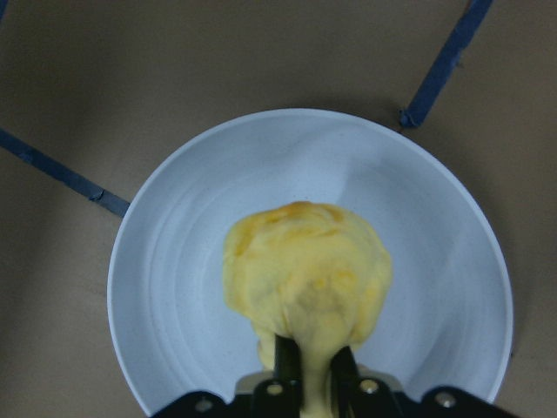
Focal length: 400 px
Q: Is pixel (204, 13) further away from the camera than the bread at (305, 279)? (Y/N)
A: Y.
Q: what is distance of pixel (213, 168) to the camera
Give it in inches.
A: 8.5
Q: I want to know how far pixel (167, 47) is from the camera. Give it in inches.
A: 8.8
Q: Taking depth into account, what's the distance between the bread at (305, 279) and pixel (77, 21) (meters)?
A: 0.203
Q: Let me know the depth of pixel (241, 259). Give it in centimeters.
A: 15.5
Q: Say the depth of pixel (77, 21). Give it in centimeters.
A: 23.1
